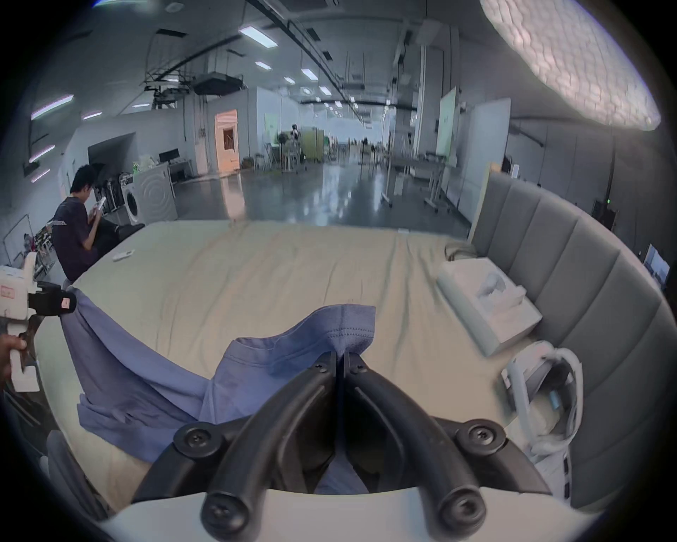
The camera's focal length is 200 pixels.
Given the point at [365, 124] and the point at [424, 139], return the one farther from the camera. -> The point at [365, 124]
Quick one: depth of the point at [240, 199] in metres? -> About 3.19 m
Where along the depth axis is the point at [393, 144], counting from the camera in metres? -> About 5.68 m
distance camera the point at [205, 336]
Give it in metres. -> About 0.37 m
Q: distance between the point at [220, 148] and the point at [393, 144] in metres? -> About 6.13 m
